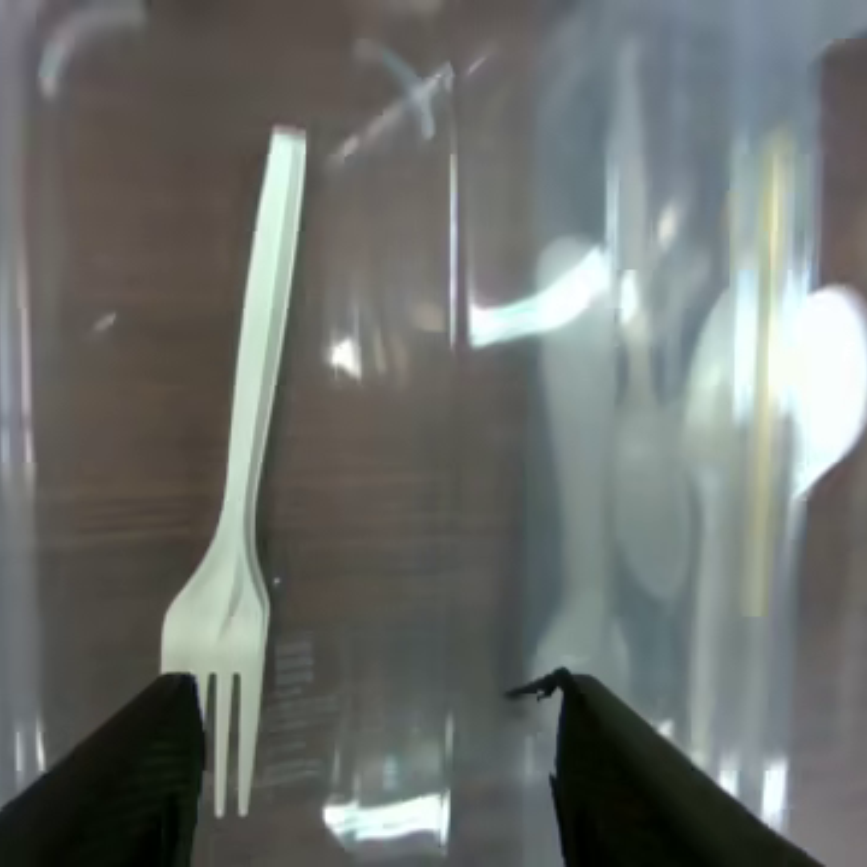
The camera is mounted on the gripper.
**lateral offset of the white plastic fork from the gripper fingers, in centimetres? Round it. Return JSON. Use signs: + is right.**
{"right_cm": -4}

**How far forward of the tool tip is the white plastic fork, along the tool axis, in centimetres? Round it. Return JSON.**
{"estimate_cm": 9}

